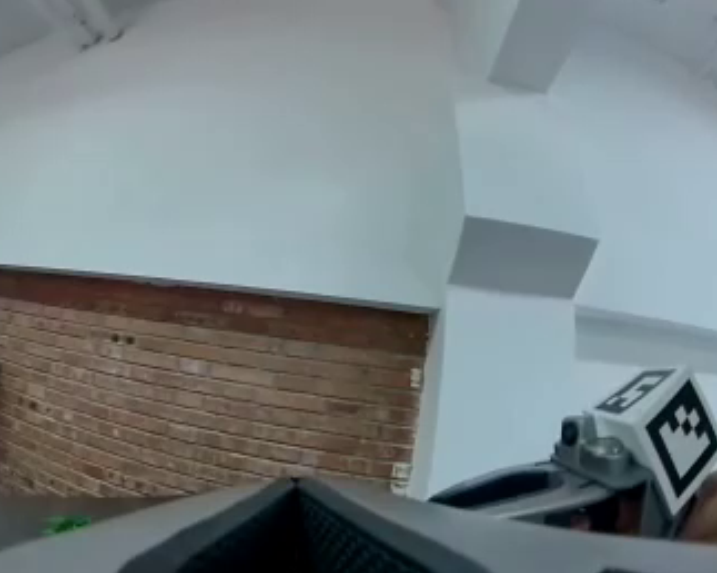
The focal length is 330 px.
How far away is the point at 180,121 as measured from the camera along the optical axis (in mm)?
1165

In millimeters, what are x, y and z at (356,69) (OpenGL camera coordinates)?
(21, 883, -1267)

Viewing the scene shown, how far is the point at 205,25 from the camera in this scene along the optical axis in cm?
134.6

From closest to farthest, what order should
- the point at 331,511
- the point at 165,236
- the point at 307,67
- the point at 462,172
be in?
the point at 331,511 → the point at 462,172 → the point at 165,236 → the point at 307,67

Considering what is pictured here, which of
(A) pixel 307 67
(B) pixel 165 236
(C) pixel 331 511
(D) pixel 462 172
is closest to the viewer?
(C) pixel 331 511

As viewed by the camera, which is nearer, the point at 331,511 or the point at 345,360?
the point at 331,511

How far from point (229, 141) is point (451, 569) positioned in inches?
52.67

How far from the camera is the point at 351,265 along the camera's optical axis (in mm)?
1039

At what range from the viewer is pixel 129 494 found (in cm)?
89.5

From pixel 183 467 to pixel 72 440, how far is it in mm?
509

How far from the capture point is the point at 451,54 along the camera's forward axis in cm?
132.7

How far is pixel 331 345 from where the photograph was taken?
3.617ft

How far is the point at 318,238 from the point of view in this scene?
105.6 centimetres

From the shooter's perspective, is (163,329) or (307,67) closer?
(163,329)

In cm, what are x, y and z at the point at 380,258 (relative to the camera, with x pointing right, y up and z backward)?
(7.0, 8.6, -105.2)

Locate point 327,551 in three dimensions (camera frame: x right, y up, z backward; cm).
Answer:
(-0.6, -7.5, -7.9)

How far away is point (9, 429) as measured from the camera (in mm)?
886

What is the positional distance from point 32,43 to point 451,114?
280.0 cm

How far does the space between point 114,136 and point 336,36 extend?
1066mm

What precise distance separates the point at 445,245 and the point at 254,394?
78.0 centimetres

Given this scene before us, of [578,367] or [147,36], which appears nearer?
[578,367]

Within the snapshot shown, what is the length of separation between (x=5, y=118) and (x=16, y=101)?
5.32 inches

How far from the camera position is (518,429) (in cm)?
87.6
